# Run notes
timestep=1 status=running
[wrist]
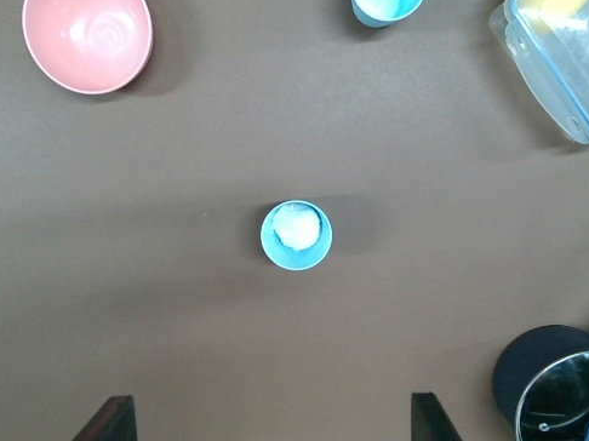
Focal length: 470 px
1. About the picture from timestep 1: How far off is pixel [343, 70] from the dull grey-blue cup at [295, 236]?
approx. 20 cm
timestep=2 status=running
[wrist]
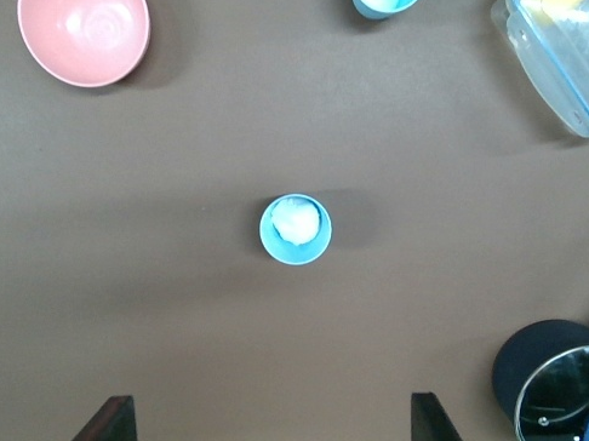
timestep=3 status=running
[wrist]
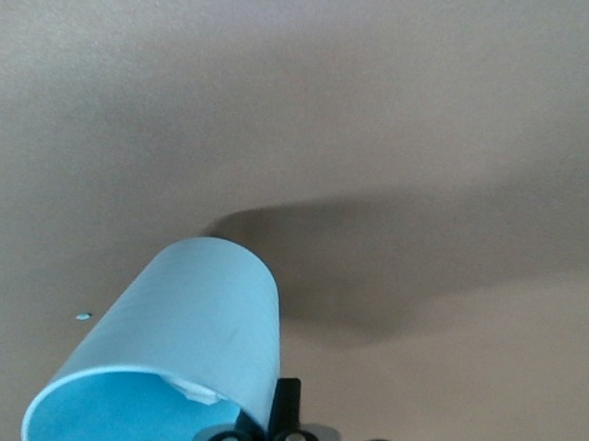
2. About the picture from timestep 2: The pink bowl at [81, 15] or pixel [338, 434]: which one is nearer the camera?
the pink bowl at [81, 15]
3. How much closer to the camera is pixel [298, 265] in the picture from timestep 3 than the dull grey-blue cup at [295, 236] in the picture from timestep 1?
35 cm
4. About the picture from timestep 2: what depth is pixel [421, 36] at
approx. 53 cm
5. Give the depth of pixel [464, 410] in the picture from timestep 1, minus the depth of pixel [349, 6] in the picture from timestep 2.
10 cm
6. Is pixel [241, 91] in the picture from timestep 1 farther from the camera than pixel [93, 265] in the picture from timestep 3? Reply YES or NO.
YES
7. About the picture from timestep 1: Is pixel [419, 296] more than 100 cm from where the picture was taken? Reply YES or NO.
NO
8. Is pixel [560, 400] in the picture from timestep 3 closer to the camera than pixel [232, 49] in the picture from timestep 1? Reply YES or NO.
YES
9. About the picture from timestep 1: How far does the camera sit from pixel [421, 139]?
approx. 56 cm
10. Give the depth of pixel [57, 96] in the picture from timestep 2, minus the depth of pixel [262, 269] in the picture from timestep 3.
36 cm
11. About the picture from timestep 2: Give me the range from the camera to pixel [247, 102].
approx. 55 cm
